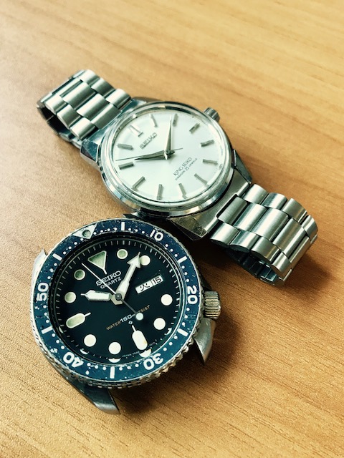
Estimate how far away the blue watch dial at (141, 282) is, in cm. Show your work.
Edge pixels: (30, 304), (203, 304)
True size ~ 4.1 cm
Apparent size = 203 - 30 = 173 px
Focal length ~ 370 px
Distance from the camera = focal length * true size / apparent size = 370 * 4.1 / 173 = 8.8 cm
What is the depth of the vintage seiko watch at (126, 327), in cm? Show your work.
Edge pixels: (43, 355), (196, 265)
True size ~ 4.4 cm
Apparent size = sqrt((196 - 43)**2 + (355 - 265)**2) = 178 px
Distance from the camera = focal length * true size / apparent size = 370 * 4.4 / 178 = 9.1 cm
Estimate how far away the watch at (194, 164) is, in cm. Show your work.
Edge pixels: (86, 71), (282, 282)
True size ~ 8.2 cm
Apparent size = sqrt((282 - 86)**2 + (282 - 71)**2) = 288 px
Distance from the camera = focal length * true size / apparent size = 370 * 8.2 / 288 = 10.5 cm
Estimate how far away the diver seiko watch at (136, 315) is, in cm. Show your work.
Edge pixels: (42, 353), (195, 264)
True size ~ 4.4 cm
Apparent size = sqrt((195 - 42)**2 + (353 - 264)**2) = 177 px
Distance from the camera = focal length * true size / apparent size = 370 * 4.4 / 177 = 9.2 cm
